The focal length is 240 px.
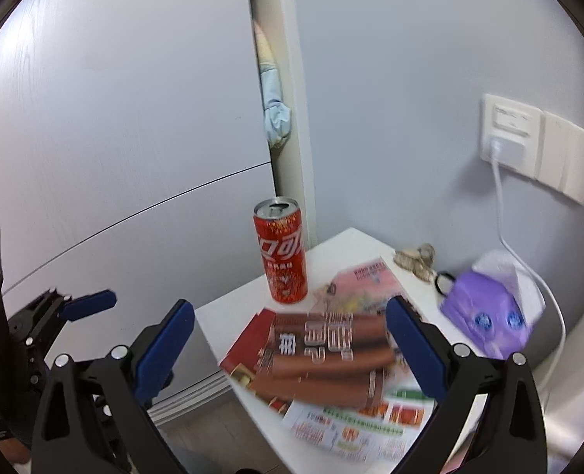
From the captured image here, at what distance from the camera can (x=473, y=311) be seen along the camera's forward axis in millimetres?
218

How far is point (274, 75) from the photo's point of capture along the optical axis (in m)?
0.393

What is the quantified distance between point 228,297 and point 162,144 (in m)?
0.282

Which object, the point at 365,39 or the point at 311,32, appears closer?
the point at 365,39

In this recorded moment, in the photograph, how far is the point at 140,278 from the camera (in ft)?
1.312

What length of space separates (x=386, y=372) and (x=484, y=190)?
26.6cm

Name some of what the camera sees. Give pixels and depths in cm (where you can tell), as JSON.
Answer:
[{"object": "white cable", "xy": [499, 200]}, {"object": "purple tissue pack", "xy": [481, 310], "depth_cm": 20.7}]

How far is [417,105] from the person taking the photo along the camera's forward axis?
0.877 ft

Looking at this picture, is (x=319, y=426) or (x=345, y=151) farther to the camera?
(x=345, y=151)

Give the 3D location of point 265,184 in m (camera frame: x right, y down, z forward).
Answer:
(-0.057, -0.113, 0.504)

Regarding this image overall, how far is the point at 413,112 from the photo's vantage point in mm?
278

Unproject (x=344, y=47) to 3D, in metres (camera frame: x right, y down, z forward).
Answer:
(0.090, -0.319, 0.299)

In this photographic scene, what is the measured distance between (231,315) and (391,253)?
293 millimetres

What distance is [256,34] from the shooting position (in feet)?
1.132

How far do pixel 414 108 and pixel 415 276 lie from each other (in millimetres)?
261

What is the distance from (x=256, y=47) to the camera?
1.188ft

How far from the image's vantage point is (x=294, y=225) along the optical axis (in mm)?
275
